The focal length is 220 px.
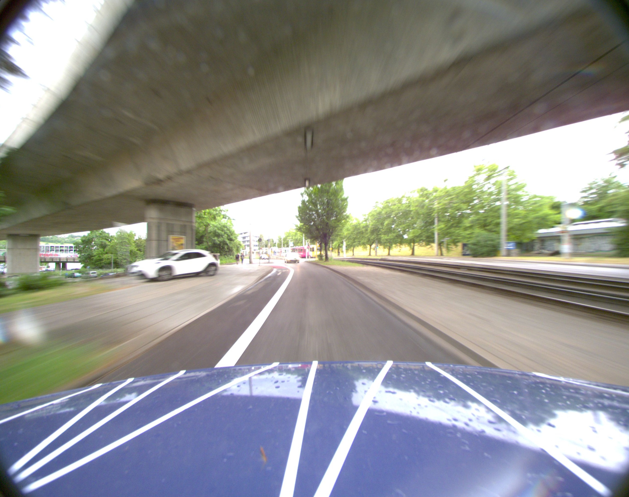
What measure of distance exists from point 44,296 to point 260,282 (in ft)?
29.5

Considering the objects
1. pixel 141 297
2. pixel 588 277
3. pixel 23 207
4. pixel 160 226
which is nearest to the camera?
pixel 141 297

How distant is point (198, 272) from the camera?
12043mm

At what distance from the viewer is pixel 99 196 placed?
18408mm

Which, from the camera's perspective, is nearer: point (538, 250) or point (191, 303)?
point (191, 303)

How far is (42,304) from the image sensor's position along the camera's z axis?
722 cm

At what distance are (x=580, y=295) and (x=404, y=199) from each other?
49794 mm

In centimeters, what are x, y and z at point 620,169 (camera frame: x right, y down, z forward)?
(2754, -733, 1993)

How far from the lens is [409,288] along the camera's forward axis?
846 cm

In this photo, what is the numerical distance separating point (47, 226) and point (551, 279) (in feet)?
200

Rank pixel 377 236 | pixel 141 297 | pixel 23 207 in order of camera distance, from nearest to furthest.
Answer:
pixel 141 297 < pixel 23 207 < pixel 377 236

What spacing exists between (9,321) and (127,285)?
19.7 ft

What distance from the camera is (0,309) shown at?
7105 mm

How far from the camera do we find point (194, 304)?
22.1 feet

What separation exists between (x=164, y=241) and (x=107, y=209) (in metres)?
8.97

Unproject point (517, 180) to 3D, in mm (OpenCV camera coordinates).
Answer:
(26614, -9257, 29163)

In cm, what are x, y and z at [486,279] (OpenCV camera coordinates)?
(839, 141, 1088)

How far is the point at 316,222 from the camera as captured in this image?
951 inches

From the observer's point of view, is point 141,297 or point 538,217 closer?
point 141,297

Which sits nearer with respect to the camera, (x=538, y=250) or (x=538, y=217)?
(x=538, y=217)

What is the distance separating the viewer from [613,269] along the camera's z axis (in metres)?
13.9

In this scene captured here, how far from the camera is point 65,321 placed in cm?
498

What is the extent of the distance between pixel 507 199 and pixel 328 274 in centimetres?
3010
